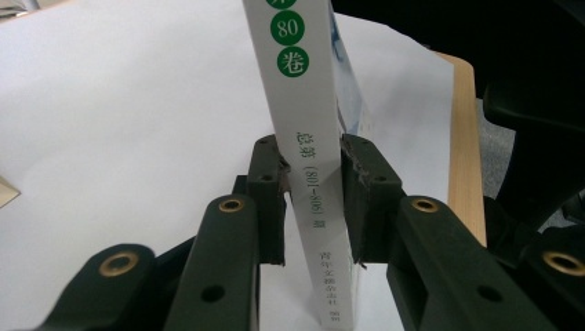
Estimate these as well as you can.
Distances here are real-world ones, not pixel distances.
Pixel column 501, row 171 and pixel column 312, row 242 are 1426 mm apart.
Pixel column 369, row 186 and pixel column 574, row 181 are 425 mm apart.
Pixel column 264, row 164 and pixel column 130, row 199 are 151 mm apart.
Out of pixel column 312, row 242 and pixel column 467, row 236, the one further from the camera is pixel column 312, row 242.
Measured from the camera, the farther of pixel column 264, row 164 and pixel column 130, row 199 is pixel column 130, row 199.
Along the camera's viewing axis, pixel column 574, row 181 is 357 mm out.
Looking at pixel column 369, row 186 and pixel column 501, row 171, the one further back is pixel column 501, row 171.
